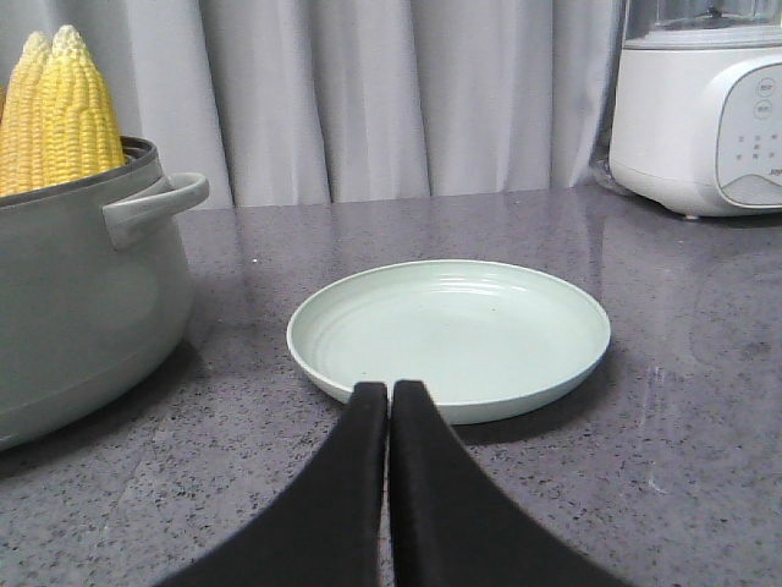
| tool-frame up/down offset to the corn seen at x=82, y=146 | 0.4 in up |
| the corn seen at x=82, y=146 left/right of gripper | Left |
| gripper approach offset of the corn seen at x=82, y=146 | 11.0 in |
| the pot offset from gripper (L/R) | 5.8 in left |
